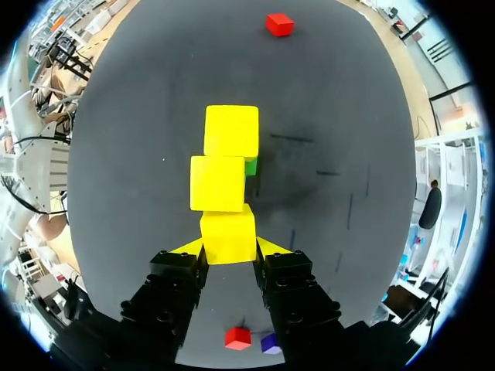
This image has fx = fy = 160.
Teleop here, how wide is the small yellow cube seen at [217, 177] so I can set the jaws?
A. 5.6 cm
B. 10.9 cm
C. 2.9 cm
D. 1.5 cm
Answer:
C
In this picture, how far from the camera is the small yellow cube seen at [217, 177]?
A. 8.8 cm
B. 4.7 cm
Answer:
A
